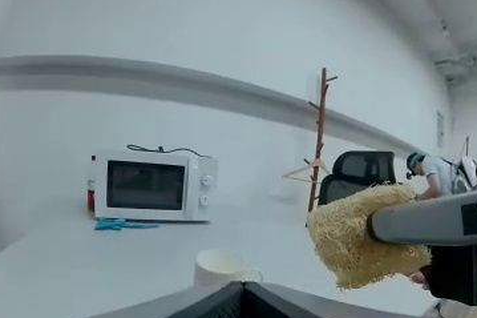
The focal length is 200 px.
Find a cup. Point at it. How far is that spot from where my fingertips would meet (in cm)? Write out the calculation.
Where the fingertips would meet: at (253, 276), depth ≈ 11.0 cm
Cup: at (206, 277), depth ≈ 27.1 cm
Ahead = object depth - fingertip depth = 27.1 - 11.0 = 16.1 cm
Right of the fingertips ≈ -5.6 cm
Down from the fingertips ≈ 8.2 cm
Total distance = √(ahead² + right² + down²) = √(16.1² + (-5.6)² + 8.2²) = 18.9 cm
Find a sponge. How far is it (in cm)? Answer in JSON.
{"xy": [360, 261], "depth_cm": 12.7}
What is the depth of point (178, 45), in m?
0.92
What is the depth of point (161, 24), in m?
0.86
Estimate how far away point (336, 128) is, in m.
1.51
